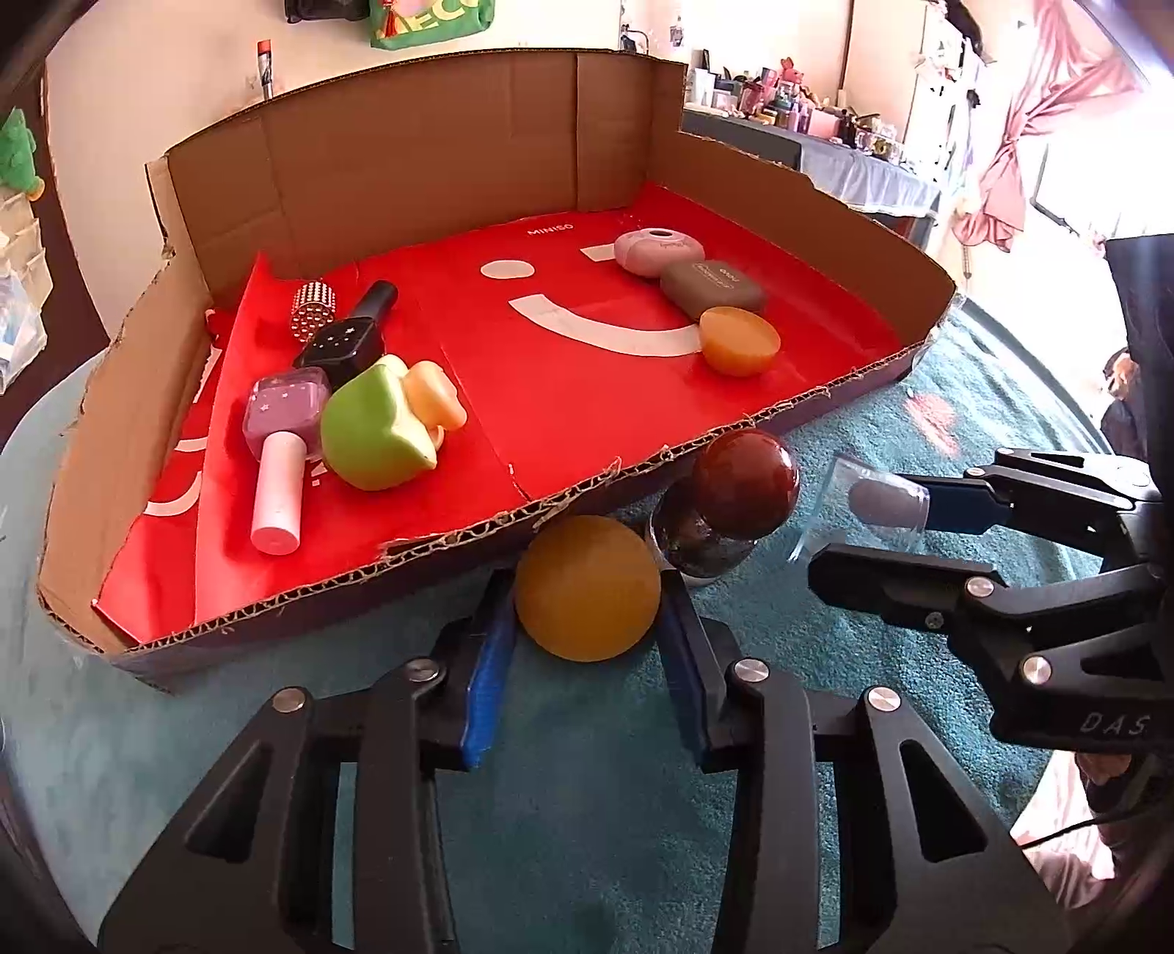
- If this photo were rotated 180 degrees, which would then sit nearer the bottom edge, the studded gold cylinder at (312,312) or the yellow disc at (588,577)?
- the studded gold cylinder
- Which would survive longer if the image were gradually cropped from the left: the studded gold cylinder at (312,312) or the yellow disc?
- the yellow disc
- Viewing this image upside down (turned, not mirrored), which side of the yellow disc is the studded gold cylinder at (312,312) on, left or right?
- right
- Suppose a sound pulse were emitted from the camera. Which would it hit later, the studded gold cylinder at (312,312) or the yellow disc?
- the studded gold cylinder
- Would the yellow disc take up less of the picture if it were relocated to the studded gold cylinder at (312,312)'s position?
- yes
